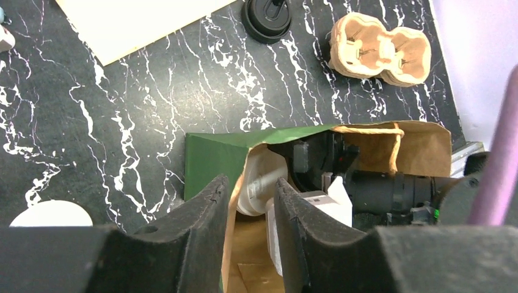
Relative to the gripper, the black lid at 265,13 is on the right.
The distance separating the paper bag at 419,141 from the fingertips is 20 cm.
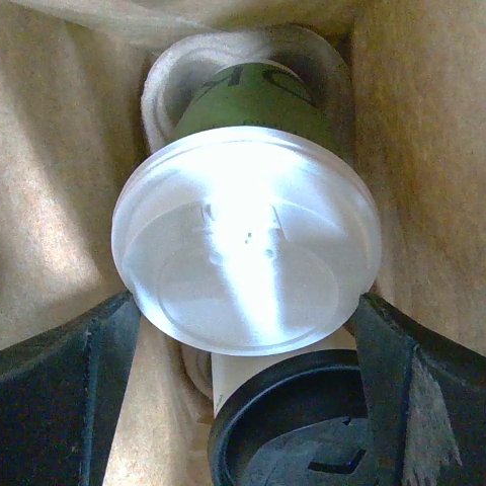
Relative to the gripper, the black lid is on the right.
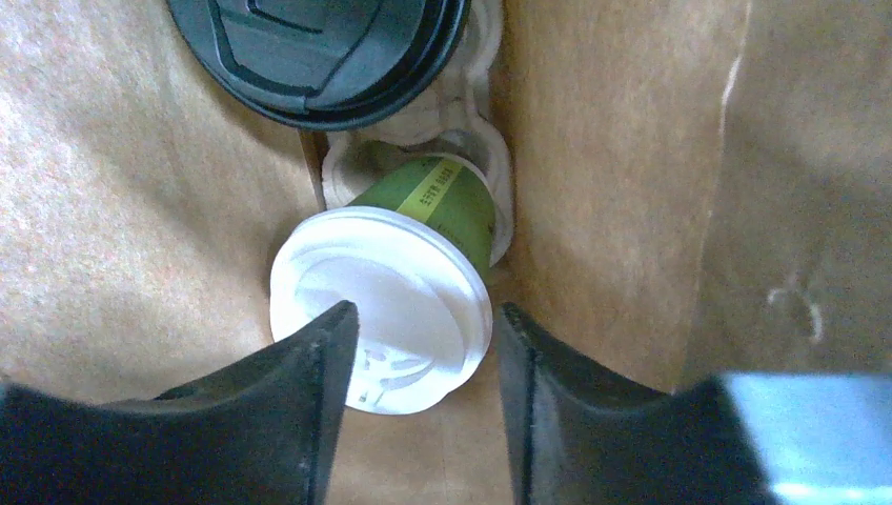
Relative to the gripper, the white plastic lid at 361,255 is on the left.
